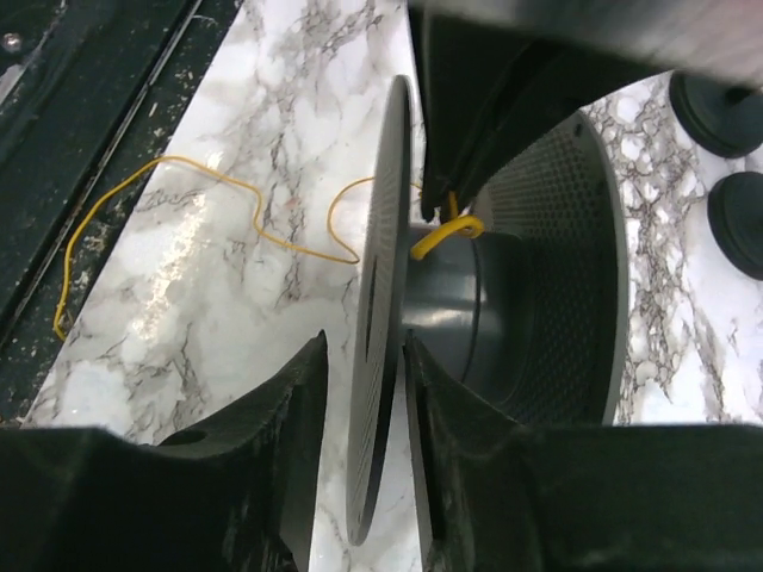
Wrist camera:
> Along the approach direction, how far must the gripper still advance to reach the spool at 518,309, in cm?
3.5cm.
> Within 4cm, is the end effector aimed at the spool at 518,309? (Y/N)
N.
